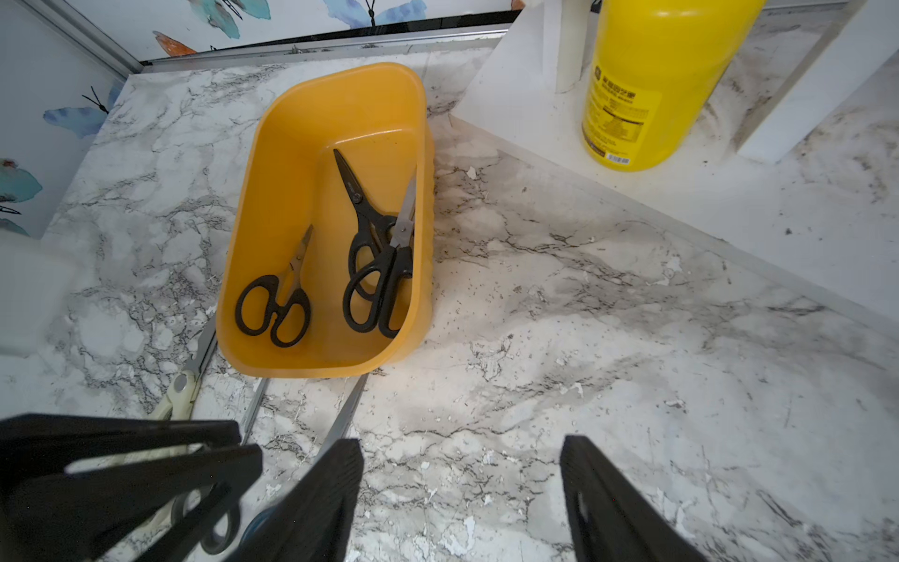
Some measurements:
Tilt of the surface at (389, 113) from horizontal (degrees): 80
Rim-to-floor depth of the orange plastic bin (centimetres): 6.3
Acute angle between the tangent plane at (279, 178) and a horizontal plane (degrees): 79
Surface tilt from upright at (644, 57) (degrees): 9
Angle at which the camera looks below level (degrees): 68
